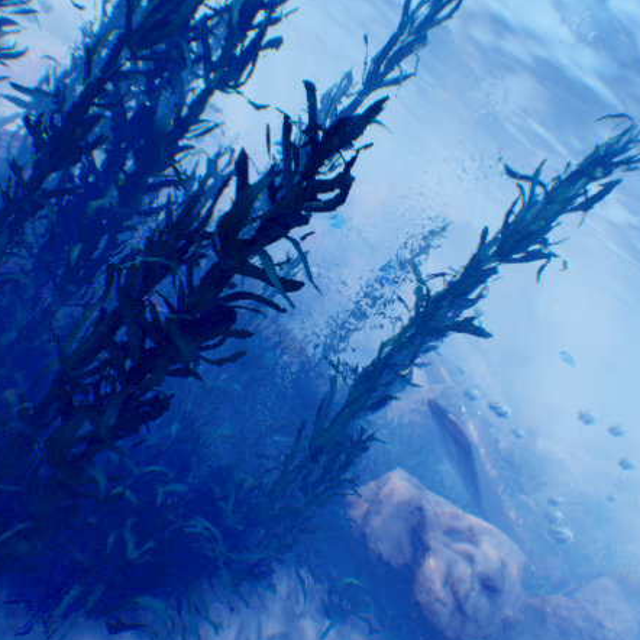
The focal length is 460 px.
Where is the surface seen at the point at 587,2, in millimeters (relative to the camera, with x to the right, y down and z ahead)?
(7023, -8349, 11107)

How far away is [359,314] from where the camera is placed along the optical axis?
10.4 m

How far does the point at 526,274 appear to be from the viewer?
118ft

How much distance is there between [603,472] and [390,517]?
81.4 ft

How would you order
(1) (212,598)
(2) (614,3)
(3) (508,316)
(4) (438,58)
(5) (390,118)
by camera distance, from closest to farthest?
(1) (212,598) < (2) (614,3) < (4) (438,58) < (3) (508,316) < (5) (390,118)

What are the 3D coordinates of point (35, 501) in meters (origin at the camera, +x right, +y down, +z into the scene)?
(-2.72, 1.72, 4.82)

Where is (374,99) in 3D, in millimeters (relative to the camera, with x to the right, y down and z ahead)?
(5267, -21082, 42299)

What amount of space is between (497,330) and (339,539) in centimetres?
3087

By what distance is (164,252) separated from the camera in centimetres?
425

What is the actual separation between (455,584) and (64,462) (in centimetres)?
630

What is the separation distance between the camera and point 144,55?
415 centimetres

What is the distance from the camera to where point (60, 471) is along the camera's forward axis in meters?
4.65

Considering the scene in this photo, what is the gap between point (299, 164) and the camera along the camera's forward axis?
11.6 ft

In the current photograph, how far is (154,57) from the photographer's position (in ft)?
13.7

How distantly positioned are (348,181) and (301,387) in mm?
8124

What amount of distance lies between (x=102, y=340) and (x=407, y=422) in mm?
12406

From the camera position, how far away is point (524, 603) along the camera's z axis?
994cm

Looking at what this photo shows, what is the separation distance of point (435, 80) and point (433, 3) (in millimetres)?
22154

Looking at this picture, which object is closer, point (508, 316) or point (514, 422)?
point (514, 422)

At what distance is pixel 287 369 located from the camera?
1186 centimetres

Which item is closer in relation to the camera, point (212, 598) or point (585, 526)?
point (212, 598)

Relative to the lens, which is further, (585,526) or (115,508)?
(585,526)

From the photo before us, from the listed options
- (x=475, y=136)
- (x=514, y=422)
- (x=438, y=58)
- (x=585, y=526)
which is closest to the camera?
(x=585, y=526)
